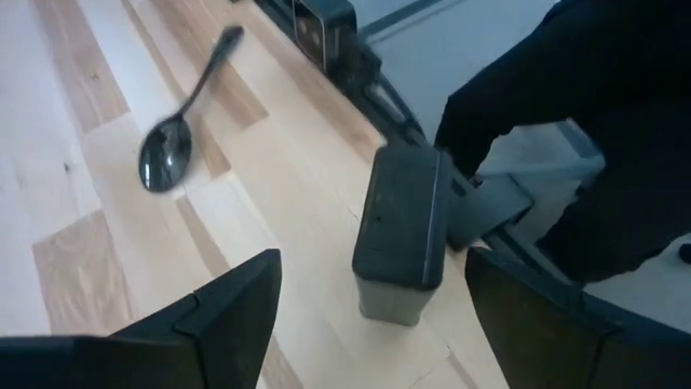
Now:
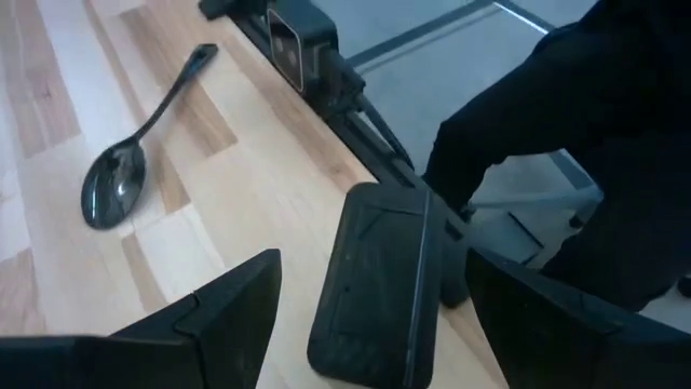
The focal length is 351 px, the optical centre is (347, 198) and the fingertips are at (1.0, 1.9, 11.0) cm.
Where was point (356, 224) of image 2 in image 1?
[384, 173]
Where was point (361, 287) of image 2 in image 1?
[389, 218]
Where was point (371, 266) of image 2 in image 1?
[396, 204]
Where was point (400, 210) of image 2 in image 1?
[416, 165]
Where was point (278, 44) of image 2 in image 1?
[301, 27]
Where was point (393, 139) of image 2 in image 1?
[406, 110]
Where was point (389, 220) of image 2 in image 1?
[407, 174]
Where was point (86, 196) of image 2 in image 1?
[142, 165]
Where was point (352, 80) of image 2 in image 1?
[370, 59]
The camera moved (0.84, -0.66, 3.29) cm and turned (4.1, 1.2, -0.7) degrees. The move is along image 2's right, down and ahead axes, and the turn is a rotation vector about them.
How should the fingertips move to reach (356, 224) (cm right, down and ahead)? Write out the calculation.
In image 1: (384, 173)
Lens distortion: small
With the camera's turn undone = (384, 173) rotated by (-4.1, -1.2, 0.7) degrees = (377, 199)
Disparity in y = 199 - 224 = -25 px
Pixels from centre = 199 - 198 = 1 px
Depth = (focal length × move down - pixels from centre × move ahead) / disparity = (351 × (-0.66) - 1 × 3.29) / (-25) = (-231.66 - 3.29) / (-25) = -234.95 / (-25) = 9.4 cm
Right of the camera = (x - centre x) × depth / focal length = (356 - 347) × 9.4 / 351 = 0.2 cm
Down from the camera = (y - centre y) × depth / focal length = (224 - 198) × 9.4 / 351 = 0.7 cm
Offset = (right, down, depth) - fingertips = (0.2, 0.7, 9.4) - (1.0, 1.9, 11.0) = (-0.8, -1.2, -1.6) cm
Is that point where the fingertips would close? maybe
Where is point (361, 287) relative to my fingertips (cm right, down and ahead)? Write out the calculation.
In image 1: (389, 218)
Lens distortion: small
With the camera's turn undone = (389, 218) rotated by (-4.1, -1.2, 0.7) degrees = (381, 244)
Disparity in y = 244 - 287 = -43 px
Pixels from centre = 244 - 198 = 46 px
Depth = (focal length × move down - pixels from centre × move ahead) / disparity = (351 × (-0.66) - 46 × 3.29) / (-43) = (-231.66 - 151.34) / (-43) = -383 / (-43) = 8.9 cm
Right of the camera = (x - centre x) × depth / focal length = (361 - 347) × 8.9 / 351 = 0.4 cm
Down from the camera = (y - centre y) × depth / focal length = (287 - 198) × 8.9 / 351 = 2.3 cm
Offset = (right, down, depth) - fingertips = (0.4, 2.3, 8.9) - (1.0, 1.9, 11.0) = (-0.6, 0.4, -2.1) cm
Is that point where the fingertips would close? yes
